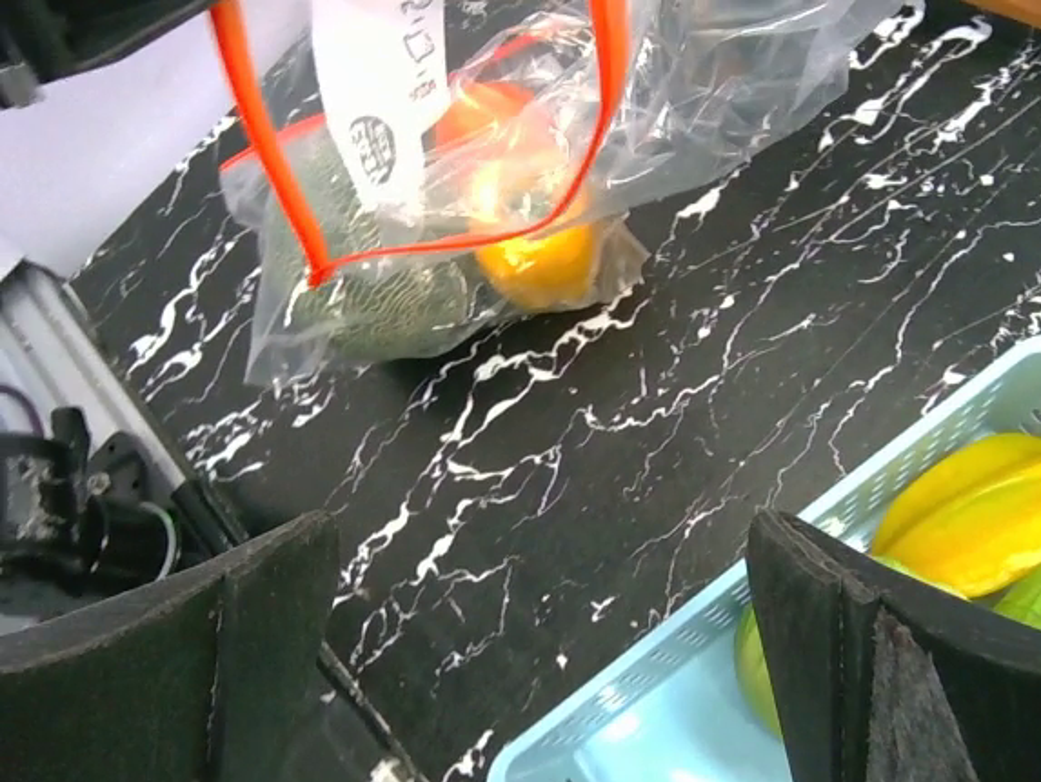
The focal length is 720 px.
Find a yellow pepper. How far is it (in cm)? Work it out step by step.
Pixel: (1007, 504)
Opposite edges: (951, 454), (1015, 576)
Span in pixels = sqrt((1015 - 951)**2 + (576 - 454)**2) = 138 px
Real span ~ 5.6 cm
Distance = focal length * real span / span in pixels = 720 * 5.6 / 138 = 29.2 cm
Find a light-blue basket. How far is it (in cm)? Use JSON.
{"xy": [651, 773], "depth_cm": 34.4}
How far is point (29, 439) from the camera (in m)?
0.362
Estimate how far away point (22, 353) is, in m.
0.568
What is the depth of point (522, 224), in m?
0.370
